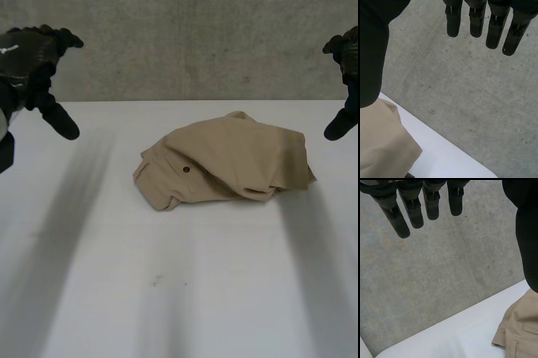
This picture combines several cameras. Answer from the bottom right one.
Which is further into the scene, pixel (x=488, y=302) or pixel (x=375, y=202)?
pixel (x=488, y=302)

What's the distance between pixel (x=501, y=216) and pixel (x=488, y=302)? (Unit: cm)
44cm

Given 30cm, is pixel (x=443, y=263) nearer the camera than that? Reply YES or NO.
NO

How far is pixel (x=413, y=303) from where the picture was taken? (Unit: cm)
69cm

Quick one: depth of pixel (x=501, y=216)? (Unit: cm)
73cm

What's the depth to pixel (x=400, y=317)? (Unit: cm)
69cm

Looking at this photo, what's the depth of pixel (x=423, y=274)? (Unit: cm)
69cm

